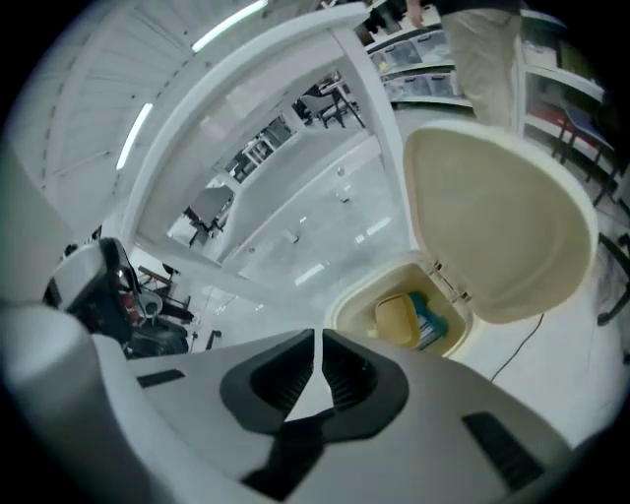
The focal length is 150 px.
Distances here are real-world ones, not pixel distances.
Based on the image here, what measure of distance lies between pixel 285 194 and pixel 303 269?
29.90 inches

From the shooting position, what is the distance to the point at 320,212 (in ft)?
3.969

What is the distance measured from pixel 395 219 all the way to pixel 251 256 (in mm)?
793

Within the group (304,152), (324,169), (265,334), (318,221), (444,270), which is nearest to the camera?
(444,270)

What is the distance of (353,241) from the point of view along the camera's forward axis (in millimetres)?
891

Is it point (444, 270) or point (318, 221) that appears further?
point (318, 221)

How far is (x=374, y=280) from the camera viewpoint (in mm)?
294

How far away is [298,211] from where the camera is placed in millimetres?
302

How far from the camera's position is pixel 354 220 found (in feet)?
3.164

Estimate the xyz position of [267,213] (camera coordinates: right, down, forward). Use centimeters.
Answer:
(-11.0, -9.6, 30.7)

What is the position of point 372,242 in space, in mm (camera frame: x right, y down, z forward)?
(312, -83, 815)

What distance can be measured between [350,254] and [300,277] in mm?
375

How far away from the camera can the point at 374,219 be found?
2.889ft

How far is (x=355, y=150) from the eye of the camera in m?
0.249

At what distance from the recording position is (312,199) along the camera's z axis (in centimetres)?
29.4

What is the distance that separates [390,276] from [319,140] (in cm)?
39.1

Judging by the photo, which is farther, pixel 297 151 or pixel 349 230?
pixel 349 230

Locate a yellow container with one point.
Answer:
(398, 320)
